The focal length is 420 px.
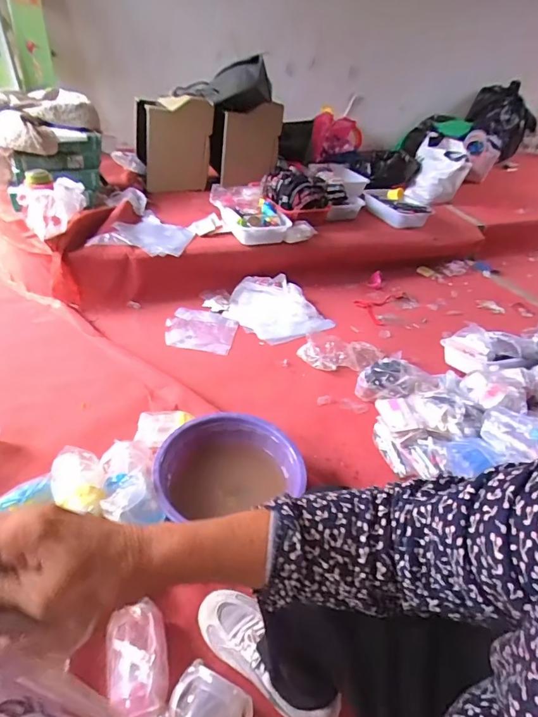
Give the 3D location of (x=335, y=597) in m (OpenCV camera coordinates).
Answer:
(0.049, 0.175, 0.306)

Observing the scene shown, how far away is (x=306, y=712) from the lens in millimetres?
566

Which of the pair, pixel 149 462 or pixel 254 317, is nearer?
pixel 149 462

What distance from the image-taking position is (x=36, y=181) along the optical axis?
1234mm

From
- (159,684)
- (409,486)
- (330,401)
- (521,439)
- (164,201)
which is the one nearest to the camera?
(409,486)

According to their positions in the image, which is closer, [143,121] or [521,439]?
[521,439]

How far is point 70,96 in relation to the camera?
147.2 centimetres

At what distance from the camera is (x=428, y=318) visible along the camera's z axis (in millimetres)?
1568

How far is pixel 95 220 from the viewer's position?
1453 millimetres

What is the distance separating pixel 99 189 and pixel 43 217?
358 mm

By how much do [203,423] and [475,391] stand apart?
65.7 centimetres

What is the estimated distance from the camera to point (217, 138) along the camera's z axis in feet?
5.702

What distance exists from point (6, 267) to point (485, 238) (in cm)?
208.2

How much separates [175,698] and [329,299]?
1229mm

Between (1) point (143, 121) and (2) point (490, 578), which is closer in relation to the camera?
(2) point (490, 578)

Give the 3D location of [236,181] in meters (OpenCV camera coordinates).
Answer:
(-0.154, -0.834, 1.971)

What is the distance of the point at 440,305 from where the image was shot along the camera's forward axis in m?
1.690

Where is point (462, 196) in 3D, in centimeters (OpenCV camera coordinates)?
(103.8, -86.8, 224.4)

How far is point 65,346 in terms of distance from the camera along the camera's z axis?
3.893 feet

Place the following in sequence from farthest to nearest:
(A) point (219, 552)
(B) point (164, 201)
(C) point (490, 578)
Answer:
1. (B) point (164, 201)
2. (A) point (219, 552)
3. (C) point (490, 578)

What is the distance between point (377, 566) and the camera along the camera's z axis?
301 mm

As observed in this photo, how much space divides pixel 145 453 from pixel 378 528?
680mm

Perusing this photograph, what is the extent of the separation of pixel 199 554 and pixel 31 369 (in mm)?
1032
